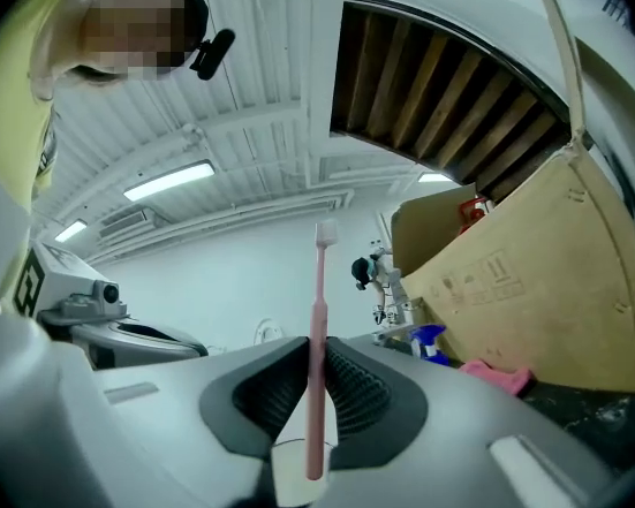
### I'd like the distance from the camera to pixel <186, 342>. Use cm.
10.4 centimeters.

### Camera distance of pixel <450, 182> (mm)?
2962 millimeters.

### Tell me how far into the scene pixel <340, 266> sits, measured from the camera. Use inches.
101.8 inches.

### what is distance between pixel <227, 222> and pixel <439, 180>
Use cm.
359.0 centimeters.

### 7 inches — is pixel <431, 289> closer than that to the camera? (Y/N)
N.

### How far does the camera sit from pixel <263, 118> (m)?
1.314 meters.

